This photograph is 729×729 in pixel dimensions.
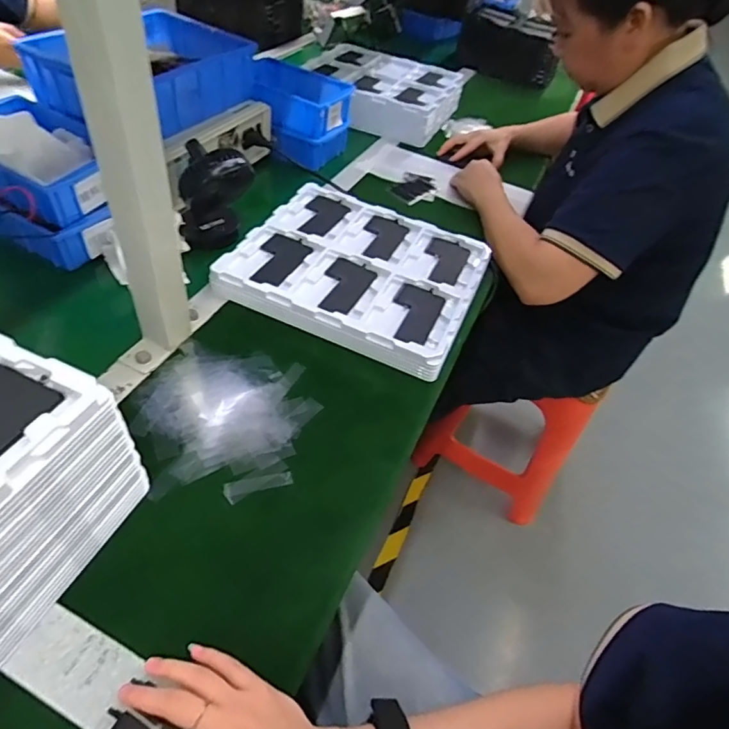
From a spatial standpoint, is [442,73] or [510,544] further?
[510,544]

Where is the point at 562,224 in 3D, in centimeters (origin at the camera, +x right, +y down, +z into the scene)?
(29.7, -20.9, 74.8)

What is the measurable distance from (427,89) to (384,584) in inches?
42.61

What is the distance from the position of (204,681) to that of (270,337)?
366mm

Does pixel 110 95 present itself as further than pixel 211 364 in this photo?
No

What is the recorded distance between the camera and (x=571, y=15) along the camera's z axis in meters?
0.64

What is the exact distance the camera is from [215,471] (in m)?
0.48

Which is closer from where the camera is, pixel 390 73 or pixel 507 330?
pixel 507 330

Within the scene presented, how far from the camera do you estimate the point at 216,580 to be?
0.42 meters

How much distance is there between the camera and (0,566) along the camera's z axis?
1.061 feet

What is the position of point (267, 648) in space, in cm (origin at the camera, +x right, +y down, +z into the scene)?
(-7.6, 22.2, 39.1)

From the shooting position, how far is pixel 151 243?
1.546 feet

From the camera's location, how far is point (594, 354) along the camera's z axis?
933 millimetres

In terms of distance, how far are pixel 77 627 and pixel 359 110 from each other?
996 mm

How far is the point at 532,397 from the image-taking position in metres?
1.00

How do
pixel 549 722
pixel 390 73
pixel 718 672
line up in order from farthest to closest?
pixel 390 73
pixel 549 722
pixel 718 672

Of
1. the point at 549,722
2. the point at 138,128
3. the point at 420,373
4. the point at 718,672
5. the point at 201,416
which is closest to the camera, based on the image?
the point at 718,672

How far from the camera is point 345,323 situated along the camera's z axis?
603 millimetres

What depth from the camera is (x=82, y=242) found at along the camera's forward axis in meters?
0.63

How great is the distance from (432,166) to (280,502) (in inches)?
28.80

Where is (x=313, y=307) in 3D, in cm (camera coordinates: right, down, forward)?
(-6.3, -7.1, 61.5)

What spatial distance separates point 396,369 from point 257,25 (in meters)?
1.15

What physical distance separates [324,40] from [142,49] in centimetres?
114.4
